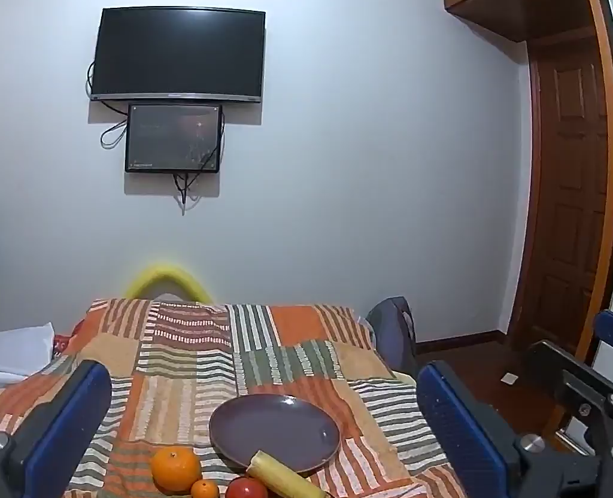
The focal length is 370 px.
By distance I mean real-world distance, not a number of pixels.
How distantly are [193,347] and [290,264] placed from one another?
1.006 meters

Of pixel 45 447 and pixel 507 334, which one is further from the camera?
pixel 507 334

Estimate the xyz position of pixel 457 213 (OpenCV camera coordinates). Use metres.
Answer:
(0.862, -0.201, 1.975)

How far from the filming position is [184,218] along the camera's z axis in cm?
152.8

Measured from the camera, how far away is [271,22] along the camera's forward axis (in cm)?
147.3

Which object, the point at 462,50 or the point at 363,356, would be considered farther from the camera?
the point at 462,50

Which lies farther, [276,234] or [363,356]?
[276,234]

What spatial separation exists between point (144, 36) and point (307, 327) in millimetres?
1335

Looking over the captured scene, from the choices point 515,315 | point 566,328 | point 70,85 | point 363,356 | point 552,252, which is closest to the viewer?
point 363,356

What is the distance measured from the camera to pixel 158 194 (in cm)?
147.4

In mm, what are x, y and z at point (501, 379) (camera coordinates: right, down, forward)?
(1126, 717, 1785)

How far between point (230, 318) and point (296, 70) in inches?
47.32

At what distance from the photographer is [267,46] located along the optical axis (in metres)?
1.493

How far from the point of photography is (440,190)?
1.909 meters

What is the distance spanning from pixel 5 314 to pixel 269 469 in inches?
66.28

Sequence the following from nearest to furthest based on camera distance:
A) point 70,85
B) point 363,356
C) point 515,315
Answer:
point 363,356, point 70,85, point 515,315

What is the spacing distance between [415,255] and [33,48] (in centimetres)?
219.4

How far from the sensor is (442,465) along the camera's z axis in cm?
45.1

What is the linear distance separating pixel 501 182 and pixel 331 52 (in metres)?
1.296

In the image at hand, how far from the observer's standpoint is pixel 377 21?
63.89 inches

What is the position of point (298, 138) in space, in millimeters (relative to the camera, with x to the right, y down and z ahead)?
(-30, -499, 1617)

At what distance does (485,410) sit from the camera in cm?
8.7

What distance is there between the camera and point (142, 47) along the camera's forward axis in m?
1.260
